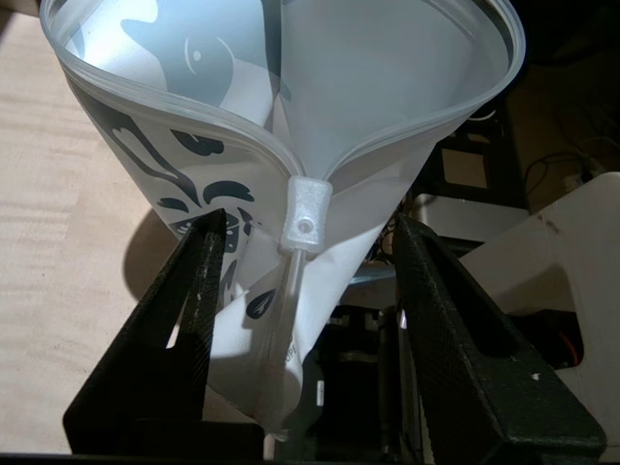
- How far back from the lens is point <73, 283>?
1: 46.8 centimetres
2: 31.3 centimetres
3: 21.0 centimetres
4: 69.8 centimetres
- 3
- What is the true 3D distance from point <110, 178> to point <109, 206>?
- 1.9 centimetres
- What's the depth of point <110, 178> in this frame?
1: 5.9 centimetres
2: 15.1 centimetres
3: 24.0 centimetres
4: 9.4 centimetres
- 3
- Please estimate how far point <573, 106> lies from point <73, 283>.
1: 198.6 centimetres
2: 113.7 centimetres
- 1
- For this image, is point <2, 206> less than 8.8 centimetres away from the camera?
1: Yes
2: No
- 2
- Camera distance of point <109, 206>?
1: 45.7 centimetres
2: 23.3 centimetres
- 2
